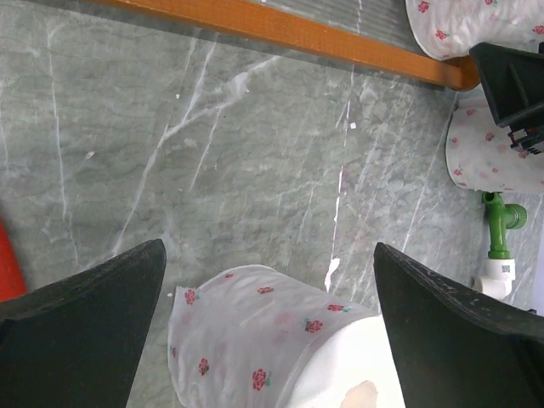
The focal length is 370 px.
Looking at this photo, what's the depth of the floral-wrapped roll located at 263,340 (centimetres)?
18.5 centimetres

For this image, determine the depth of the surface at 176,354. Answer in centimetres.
23.3 centimetres

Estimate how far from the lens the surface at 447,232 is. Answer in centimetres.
45.7 centimetres

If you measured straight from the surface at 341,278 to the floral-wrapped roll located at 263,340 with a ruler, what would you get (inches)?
6.7 inches

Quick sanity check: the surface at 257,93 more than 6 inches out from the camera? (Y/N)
Y

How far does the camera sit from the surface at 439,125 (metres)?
0.417 metres

